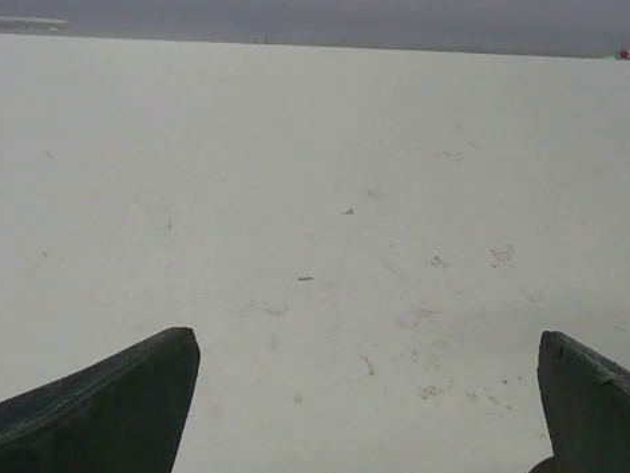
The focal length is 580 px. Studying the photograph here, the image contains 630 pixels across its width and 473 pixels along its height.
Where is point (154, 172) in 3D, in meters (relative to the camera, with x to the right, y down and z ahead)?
(-0.144, -0.058, 0.557)

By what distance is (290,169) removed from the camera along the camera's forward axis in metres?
0.584

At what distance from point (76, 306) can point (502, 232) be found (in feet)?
1.259

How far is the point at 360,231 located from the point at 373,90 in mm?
231

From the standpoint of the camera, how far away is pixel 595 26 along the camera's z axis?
852 mm

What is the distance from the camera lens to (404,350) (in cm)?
45.6

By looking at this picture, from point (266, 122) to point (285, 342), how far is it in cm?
27.0

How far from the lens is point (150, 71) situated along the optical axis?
65.8cm

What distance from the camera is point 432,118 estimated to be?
26.54 inches

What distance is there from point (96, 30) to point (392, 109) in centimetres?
36.1

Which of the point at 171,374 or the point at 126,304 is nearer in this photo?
the point at 171,374

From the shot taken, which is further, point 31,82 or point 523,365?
point 31,82

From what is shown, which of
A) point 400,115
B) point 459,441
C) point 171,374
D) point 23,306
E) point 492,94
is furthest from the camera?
point 492,94

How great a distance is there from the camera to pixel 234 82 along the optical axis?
666mm

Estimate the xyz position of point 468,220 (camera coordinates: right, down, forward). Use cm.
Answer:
(15.5, -1.6, 56.8)

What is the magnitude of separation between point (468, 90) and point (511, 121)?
0.070 meters

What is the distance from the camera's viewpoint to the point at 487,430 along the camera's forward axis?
0.416 m

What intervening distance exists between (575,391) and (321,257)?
401 mm

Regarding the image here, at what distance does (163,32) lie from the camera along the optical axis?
2.457 feet

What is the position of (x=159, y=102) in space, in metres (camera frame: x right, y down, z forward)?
(-0.155, -0.136, 0.626)

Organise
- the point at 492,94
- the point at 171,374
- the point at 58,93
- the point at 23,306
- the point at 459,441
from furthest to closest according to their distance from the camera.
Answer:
the point at 492,94 > the point at 58,93 > the point at 23,306 > the point at 459,441 > the point at 171,374

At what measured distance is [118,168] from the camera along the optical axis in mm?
554

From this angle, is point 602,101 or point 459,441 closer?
point 459,441
